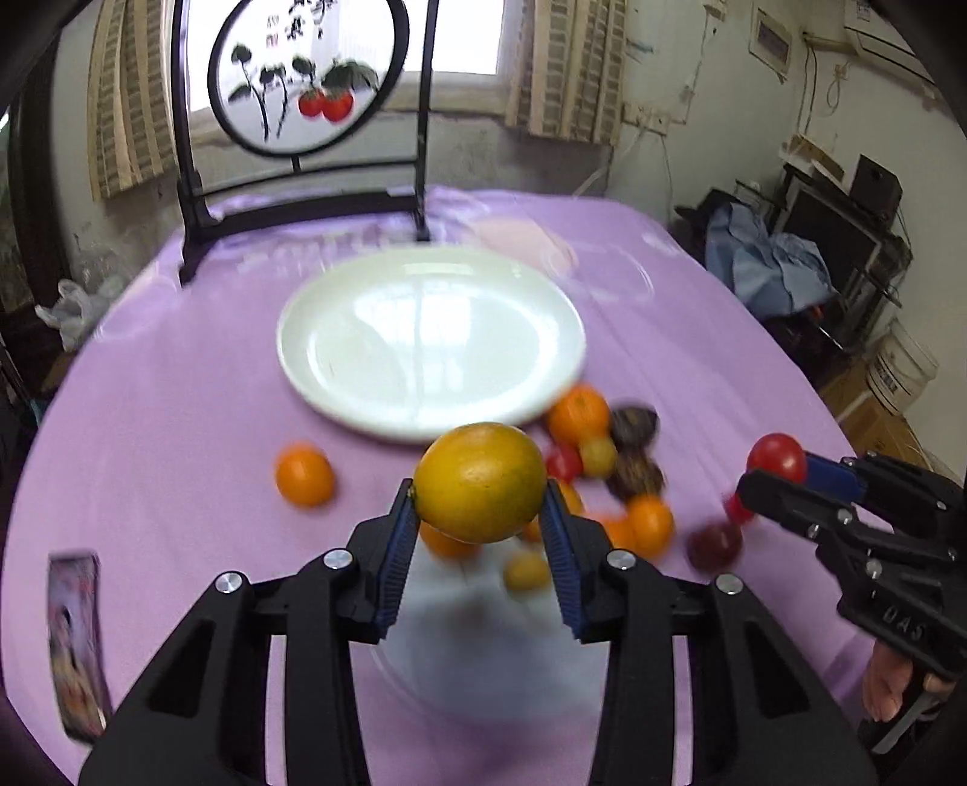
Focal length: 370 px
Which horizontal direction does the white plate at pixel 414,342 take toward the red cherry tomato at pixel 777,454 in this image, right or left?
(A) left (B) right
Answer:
(B) right
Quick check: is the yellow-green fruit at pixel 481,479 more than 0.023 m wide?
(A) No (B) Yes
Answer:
(B) Yes
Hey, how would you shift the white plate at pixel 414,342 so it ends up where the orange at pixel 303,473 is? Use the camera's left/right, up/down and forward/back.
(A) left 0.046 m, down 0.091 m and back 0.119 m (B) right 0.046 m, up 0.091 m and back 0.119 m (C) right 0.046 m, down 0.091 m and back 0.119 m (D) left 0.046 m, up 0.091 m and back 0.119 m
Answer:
(A) left 0.046 m, down 0.091 m and back 0.119 m
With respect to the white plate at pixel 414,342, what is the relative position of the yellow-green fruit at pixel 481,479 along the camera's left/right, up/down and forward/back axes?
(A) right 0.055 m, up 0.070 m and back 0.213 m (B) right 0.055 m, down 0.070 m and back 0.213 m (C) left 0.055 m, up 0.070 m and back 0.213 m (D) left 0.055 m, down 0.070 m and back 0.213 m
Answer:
(B) right 0.055 m, down 0.070 m and back 0.213 m
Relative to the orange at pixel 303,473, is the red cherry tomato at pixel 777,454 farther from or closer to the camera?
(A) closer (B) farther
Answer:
(A) closer
